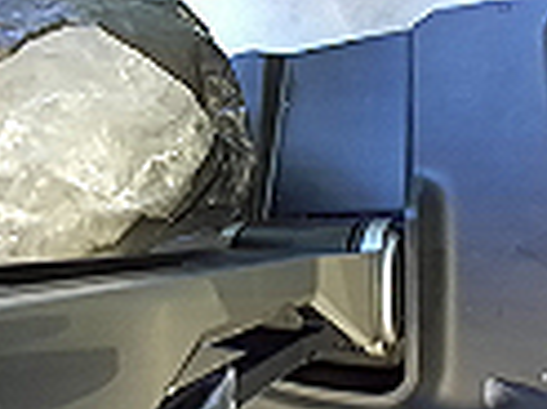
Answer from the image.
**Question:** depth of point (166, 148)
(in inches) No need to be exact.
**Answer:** Estimated at 12 in.

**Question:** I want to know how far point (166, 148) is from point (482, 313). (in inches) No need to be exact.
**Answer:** About 12 in, straight-line.

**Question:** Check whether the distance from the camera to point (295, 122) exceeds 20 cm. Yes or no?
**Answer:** yes

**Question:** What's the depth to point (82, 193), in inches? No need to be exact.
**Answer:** 11 in or so.

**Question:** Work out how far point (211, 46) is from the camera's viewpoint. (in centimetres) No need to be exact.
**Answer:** It's about 31 cm away.

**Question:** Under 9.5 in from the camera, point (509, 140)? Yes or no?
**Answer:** no

